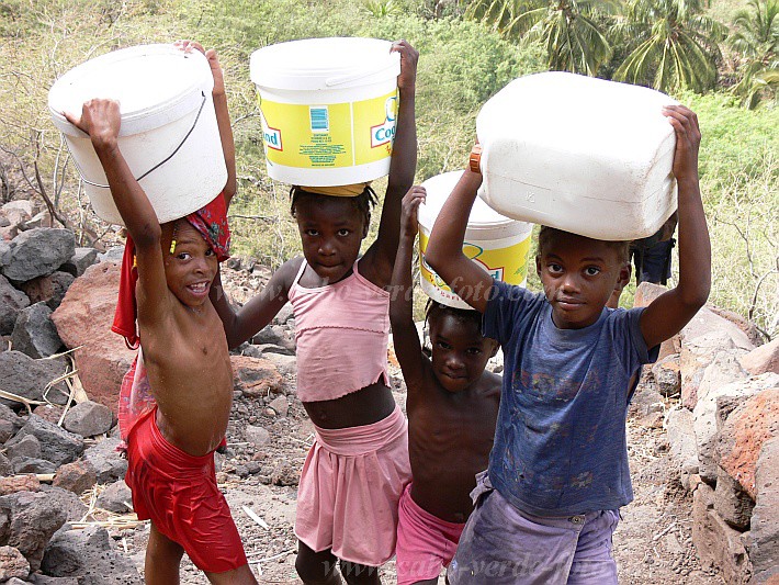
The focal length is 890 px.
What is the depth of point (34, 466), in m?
3.801
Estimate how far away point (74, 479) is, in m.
3.726
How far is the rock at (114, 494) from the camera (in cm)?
369.5
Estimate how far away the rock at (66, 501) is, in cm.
341.8
